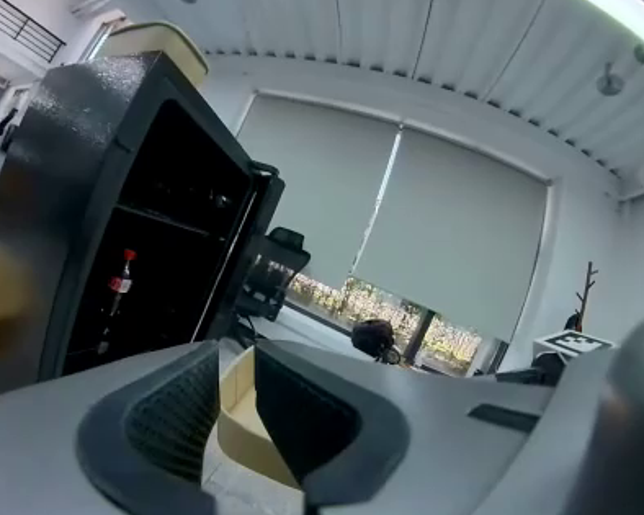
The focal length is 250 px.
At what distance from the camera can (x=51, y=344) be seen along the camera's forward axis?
0.153 metres

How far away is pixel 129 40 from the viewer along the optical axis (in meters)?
0.154

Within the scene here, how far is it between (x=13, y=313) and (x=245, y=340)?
192.2 cm

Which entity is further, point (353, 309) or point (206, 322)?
point (353, 309)

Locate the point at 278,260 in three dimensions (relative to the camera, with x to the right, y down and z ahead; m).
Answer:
(-0.361, 0.032, 2.107)

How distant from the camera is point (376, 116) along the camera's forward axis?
92.47 inches

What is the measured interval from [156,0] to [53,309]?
323.9cm

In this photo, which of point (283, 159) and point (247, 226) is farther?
point (283, 159)

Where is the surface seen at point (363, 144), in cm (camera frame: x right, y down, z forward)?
(46.2, -110.0, 239.2)

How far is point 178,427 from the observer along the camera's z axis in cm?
7.5

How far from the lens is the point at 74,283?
0.160 m

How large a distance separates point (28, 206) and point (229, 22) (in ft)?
9.369

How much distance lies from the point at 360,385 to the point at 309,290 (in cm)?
244.9

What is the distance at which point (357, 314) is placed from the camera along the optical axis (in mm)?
2474

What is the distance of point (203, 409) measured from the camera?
0.093 meters

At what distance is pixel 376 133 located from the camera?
2.385 m

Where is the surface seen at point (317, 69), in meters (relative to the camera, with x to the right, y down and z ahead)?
(0.083, -1.960, 2.226)

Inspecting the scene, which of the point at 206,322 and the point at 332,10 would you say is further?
the point at 332,10

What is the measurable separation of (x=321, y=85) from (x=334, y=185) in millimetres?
1076

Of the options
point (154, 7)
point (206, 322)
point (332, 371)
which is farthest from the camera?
point (154, 7)

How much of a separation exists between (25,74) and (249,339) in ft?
22.179

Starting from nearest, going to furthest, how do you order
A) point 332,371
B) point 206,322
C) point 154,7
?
1. point 332,371
2. point 206,322
3. point 154,7

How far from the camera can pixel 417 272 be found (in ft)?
7.739
